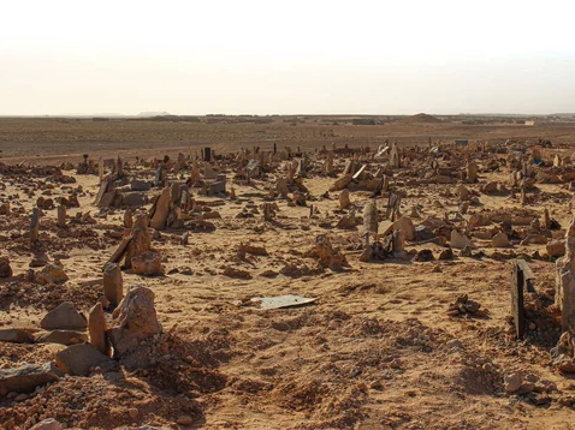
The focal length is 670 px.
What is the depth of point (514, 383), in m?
5.715
